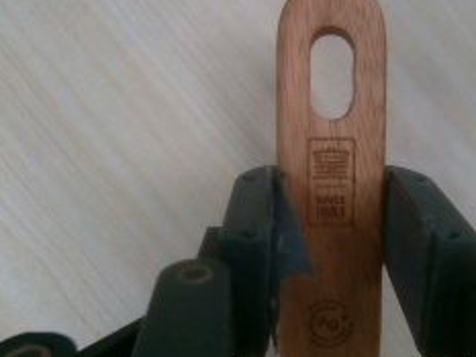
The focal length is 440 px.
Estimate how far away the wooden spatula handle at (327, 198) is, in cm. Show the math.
Actual size ~ 1.9 cm
Edge pixels: (291, 198), (381, 198)
Size in pixels = 381 - 291 = 90 px
Distance from the camera = focal length * actual size / size in pixels = 440 * 1.9 / 90 = 9.3 cm
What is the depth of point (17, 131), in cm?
13.7
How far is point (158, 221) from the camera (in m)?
0.139
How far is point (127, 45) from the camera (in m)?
0.140
